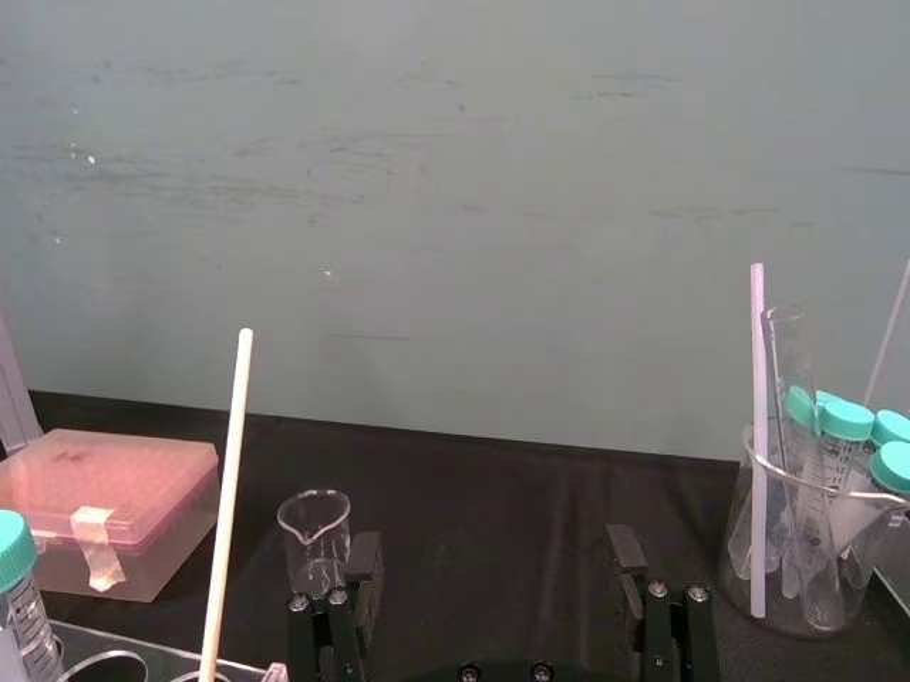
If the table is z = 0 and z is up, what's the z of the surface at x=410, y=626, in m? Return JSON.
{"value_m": 0.00}
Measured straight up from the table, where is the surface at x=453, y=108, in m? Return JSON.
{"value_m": 0.26}
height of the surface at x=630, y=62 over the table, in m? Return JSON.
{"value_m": 0.31}
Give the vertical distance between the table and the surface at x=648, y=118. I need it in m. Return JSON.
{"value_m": 0.26}
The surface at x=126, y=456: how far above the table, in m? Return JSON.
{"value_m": 0.06}
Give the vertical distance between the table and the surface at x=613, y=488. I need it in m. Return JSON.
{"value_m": 0.00}
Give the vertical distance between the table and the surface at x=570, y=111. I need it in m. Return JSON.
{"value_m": 0.26}
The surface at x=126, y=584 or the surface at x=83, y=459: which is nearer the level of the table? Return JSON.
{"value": "surface at x=126, y=584"}
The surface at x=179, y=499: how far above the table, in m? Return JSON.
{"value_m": 0.05}
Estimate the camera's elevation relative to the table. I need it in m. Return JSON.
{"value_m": 0.25}
